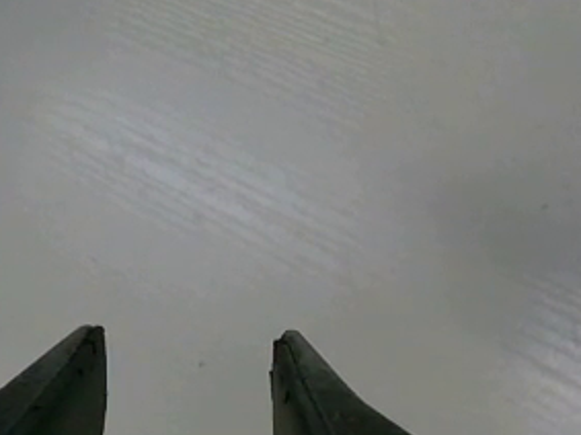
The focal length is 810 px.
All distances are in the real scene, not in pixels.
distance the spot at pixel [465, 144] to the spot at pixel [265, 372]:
11.8 centimeters.
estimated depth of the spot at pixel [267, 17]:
26.4 centimeters.
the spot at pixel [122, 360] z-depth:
33.4 centimeters.
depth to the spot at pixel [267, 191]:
28.5 centimeters.
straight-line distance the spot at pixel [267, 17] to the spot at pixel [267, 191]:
6.0 centimeters.
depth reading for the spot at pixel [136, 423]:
34.3 centimeters.
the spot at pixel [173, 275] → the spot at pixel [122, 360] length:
5.1 centimeters.
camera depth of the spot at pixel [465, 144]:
25.7 centimeters.
